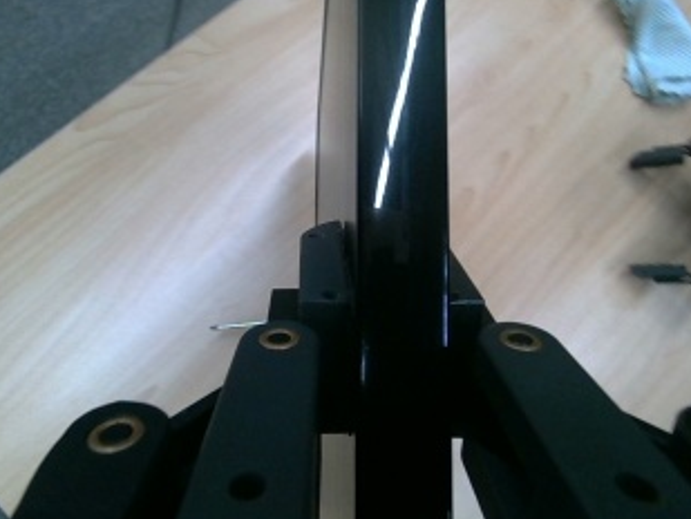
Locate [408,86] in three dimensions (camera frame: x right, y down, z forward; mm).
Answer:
(10, -27, 77)

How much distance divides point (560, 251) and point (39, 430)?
431 millimetres

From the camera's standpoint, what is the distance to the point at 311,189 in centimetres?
39.2

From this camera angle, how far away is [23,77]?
0.982 meters

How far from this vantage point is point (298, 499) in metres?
0.048

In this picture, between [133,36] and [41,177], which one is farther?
[133,36]

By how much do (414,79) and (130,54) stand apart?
1152 millimetres

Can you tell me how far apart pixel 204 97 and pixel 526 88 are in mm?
282

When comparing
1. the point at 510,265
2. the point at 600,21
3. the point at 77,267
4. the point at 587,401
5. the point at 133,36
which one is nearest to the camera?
the point at 587,401

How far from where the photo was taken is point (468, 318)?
0.277 ft

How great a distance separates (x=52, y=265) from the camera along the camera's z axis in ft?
1.136

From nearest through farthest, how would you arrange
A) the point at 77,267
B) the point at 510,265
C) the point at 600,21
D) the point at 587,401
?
the point at 587,401
the point at 77,267
the point at 510,265
the point at 600,21

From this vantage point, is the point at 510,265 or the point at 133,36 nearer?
the point at 510,265

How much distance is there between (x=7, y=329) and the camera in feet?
1.099

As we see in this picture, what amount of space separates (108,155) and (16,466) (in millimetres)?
233

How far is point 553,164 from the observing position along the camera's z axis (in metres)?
0.437

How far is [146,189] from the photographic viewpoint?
36.7 cm

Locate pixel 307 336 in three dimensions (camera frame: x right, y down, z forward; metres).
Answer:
(-0.006, 0.012, 0.076)

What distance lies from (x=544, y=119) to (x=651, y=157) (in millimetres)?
94

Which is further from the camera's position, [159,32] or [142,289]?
[159,32]

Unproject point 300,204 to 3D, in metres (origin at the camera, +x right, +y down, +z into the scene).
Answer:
(-0.036, -0.044, 0.389)

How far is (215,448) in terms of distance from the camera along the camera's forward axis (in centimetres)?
5.4

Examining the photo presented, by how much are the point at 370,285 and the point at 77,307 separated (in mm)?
338
